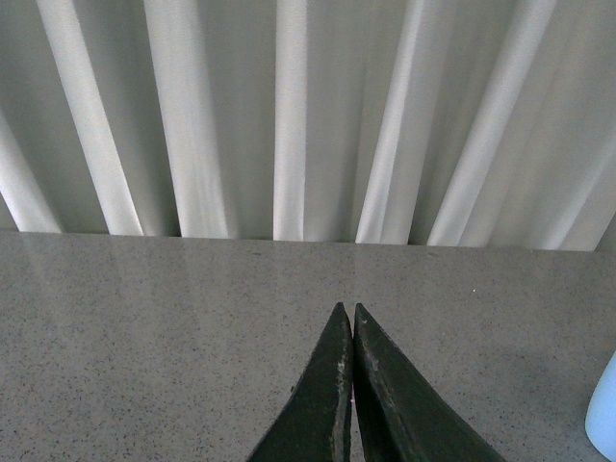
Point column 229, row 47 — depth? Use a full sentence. The depth of point column 229, row 47 is 49.1 cm.
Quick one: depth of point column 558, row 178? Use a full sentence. The distance from the camera to point column 558, row 178 is 58.9 cm.
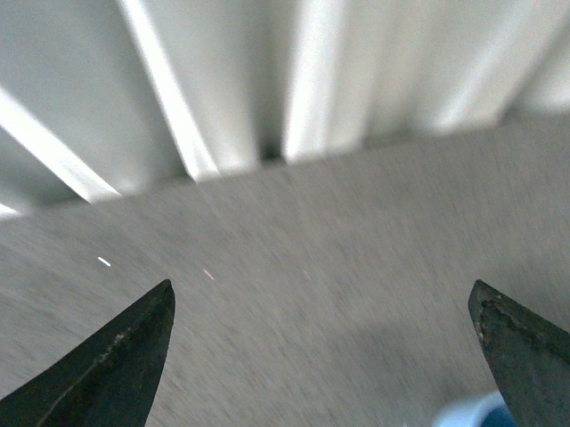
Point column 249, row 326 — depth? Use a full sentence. The depth of point column 249, row 326 is 35.5 cm.
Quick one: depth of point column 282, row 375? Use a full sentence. The distance from the camera to point column 282, row 375 is 33.2 cm.
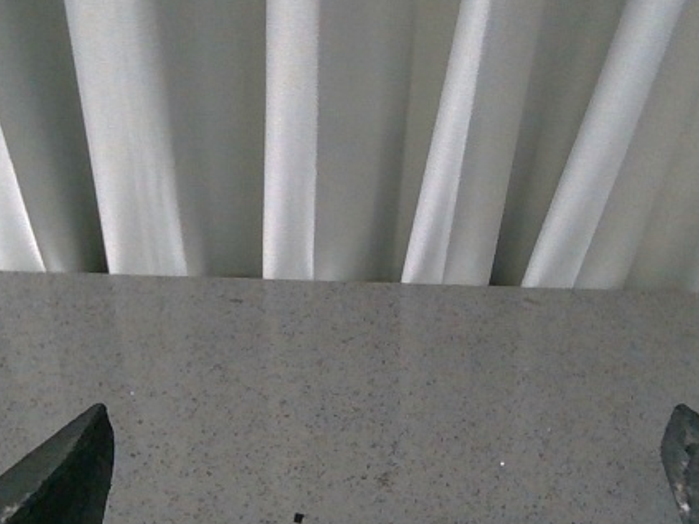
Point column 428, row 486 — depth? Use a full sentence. The depth of point column 428, row 486 is 42.7 cm.
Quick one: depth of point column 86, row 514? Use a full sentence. The distance from the camera to point column 86, row 514 is 8.6 cm.
